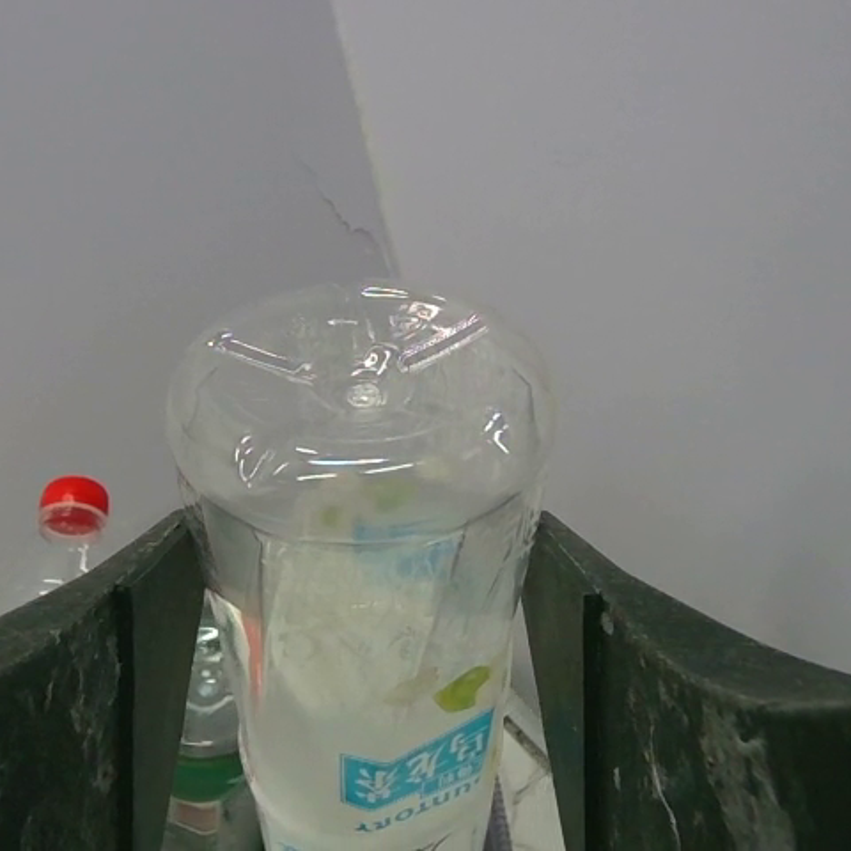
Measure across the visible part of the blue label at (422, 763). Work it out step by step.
True span: about 2.9 cm
Endpoints: (340, 789), (489, 743)
Apparent span = sqrt((489 - 340)^2 + (789 - 743)^2) = 156 px
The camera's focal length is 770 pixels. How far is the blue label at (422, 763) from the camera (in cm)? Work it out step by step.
Depth = focal length * true span / apparent span = 770 * 2.9 / 156 = 14.3 cm
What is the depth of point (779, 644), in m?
0.357
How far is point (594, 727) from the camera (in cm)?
9.5
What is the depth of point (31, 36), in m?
0.339
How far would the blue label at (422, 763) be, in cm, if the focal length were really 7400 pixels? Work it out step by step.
Depth = focal length * true span / apparent span = 7400 * 2.9 / 156 = 137.6 cm
